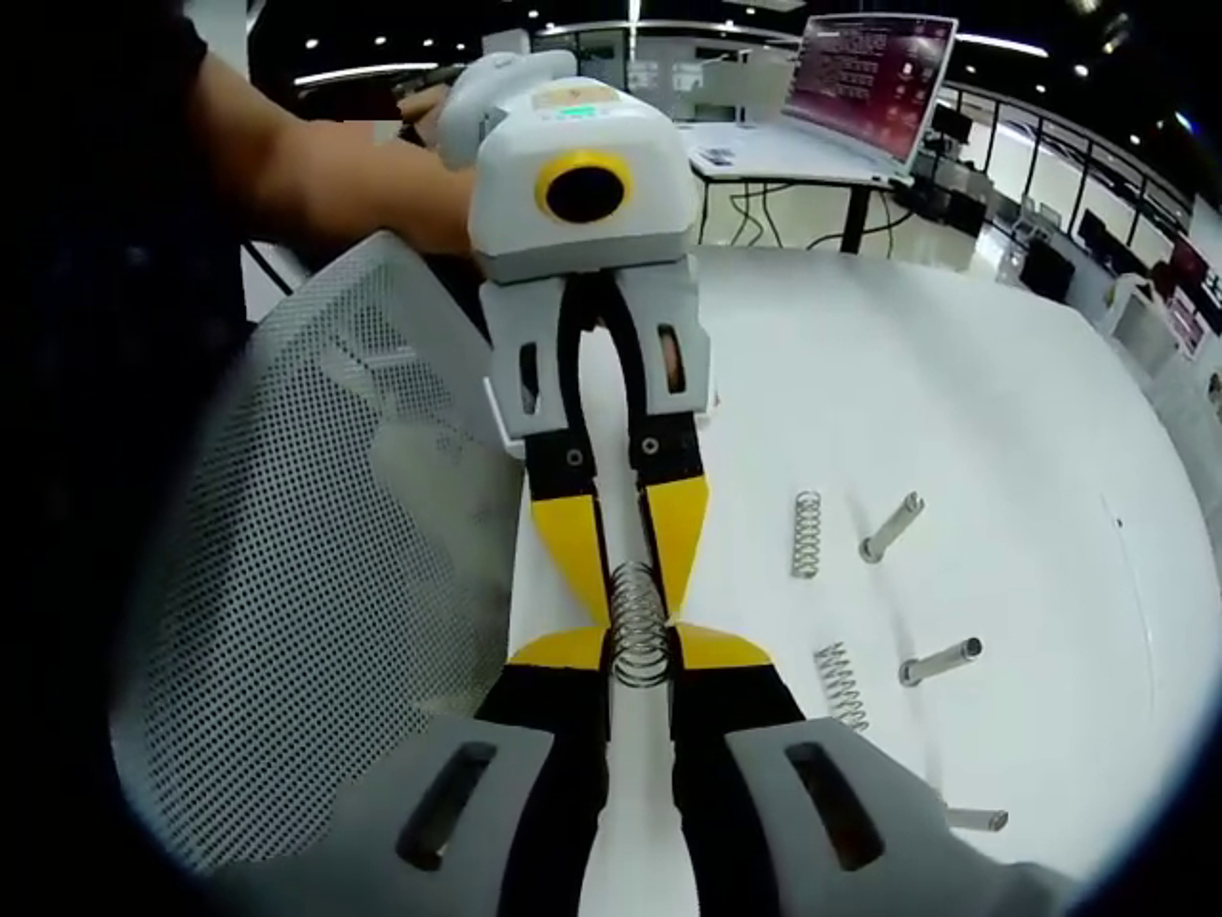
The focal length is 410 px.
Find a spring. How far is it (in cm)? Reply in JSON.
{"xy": [642, 654], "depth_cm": 11.4}
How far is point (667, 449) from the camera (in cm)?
13.6
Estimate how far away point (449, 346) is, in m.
0.25
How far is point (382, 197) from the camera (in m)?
0.18
